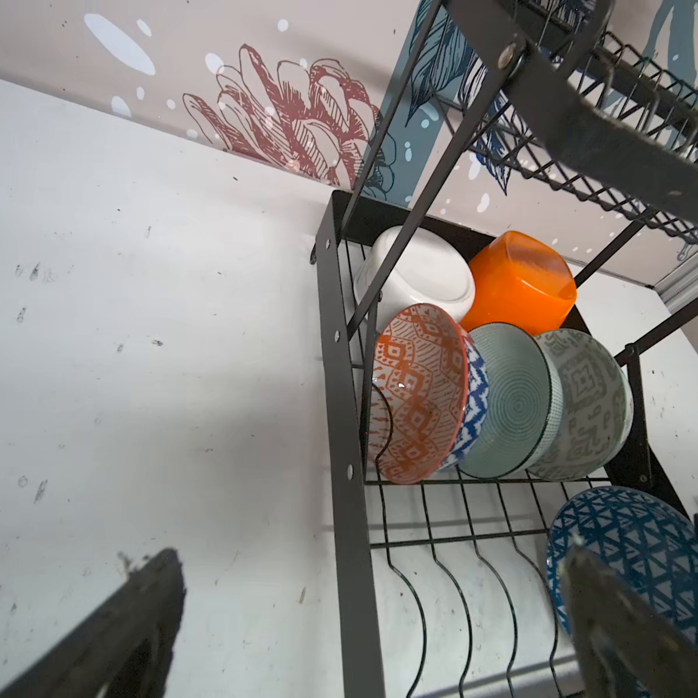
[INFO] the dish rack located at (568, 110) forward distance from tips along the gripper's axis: 86 millimeters
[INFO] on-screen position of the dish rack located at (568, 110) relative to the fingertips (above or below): Above
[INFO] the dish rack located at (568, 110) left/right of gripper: Right
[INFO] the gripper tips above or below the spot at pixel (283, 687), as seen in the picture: Above
